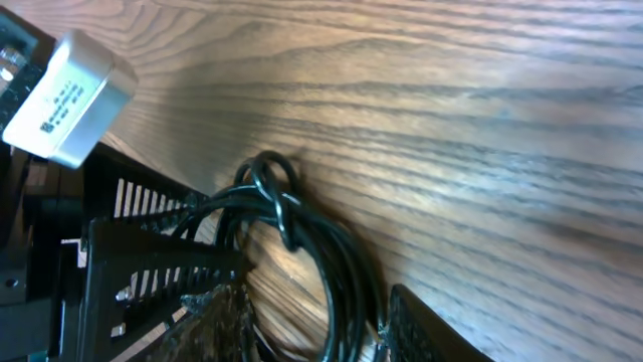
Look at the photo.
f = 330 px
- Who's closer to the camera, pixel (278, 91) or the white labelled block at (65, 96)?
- The white labelled block at (65, 96), it seems.
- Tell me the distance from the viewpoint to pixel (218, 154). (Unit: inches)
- Approximately 8.6 inches.
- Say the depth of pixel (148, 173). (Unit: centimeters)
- Pixel (148, 173) sits about 19.2 centimeters away.
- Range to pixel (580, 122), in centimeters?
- Roughly 10.3 centimeters.
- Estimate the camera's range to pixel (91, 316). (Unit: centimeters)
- It's about 12.4 centimeters away.
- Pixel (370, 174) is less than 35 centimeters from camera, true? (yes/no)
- Yes
